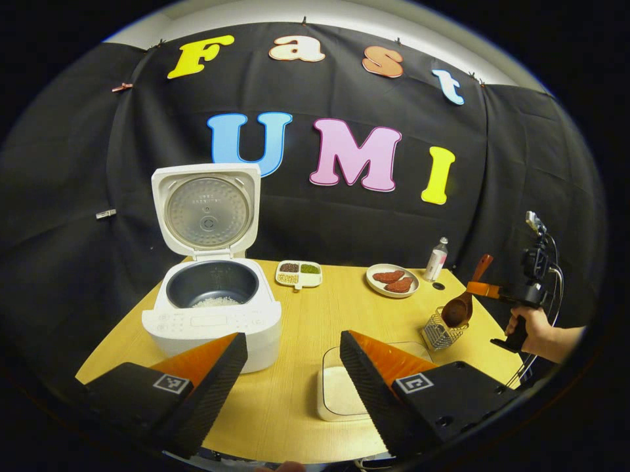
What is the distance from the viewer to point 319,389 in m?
0.288

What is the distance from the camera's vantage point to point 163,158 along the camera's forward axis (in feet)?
2.027

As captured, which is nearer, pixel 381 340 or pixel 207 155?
pixel 381 340

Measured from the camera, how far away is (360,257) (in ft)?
2.841

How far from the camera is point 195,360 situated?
86 millimetres

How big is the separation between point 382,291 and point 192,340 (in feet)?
1.870

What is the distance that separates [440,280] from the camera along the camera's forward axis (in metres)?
0.761

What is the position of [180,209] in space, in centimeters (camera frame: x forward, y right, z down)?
(38.0, -28.6, -6.7)

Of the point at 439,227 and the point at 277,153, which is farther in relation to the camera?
the point at 439,227

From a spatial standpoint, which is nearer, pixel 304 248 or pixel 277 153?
pixel 277 153

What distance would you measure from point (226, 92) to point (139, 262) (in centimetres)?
93.6

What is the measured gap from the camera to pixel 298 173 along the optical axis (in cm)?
71.7

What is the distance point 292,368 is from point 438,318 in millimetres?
379

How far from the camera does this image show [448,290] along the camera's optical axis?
689mm

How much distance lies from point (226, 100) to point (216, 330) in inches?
32.25

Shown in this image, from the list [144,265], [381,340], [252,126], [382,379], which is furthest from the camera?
[144,265]

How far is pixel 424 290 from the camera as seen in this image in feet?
2.238

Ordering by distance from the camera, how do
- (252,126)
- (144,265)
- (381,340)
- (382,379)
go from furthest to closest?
1. (144,265)
2. (252,126)
3. (381,340)
4. (382,379)

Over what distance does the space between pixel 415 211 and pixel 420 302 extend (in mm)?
421

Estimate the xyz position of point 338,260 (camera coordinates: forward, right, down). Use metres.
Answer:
(0.863, 0.101, 0.115)

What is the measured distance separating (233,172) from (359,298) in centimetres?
52.7

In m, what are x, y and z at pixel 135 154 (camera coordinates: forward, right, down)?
(0.578, -0.740, -0.409)

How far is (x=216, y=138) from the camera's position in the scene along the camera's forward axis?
2.061 ft
